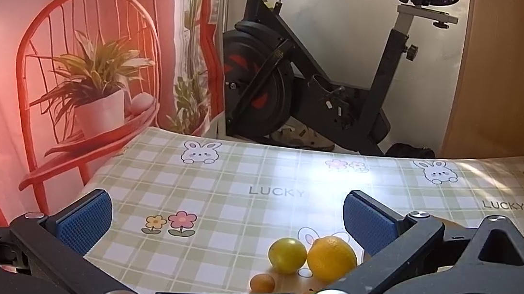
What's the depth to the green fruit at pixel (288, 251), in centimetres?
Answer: 40
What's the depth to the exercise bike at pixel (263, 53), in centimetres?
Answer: 140
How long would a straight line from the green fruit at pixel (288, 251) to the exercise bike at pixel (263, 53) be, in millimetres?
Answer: 1071
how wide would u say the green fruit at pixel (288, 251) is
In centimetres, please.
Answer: 5
